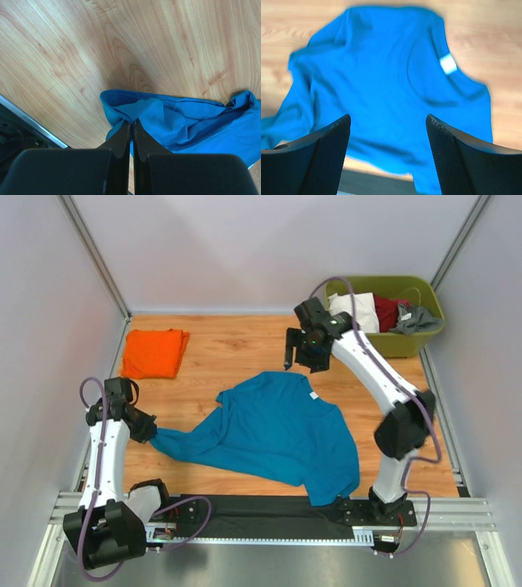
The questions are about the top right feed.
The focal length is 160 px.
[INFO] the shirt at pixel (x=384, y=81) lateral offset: Left by 1.1 centimetres
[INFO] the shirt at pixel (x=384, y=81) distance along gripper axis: 15.0 centimetres
